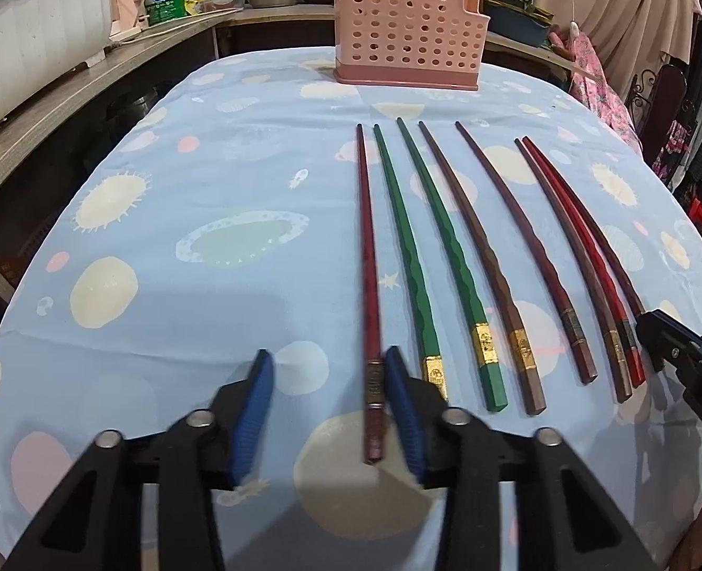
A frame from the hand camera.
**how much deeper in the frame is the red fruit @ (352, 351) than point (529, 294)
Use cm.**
No red fruit in view

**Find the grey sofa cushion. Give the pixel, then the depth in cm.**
Not in frame

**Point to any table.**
(200, 152)

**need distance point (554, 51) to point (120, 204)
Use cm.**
127.5

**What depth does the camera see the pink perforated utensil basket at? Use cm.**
27.8

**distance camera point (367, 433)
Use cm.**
11.3

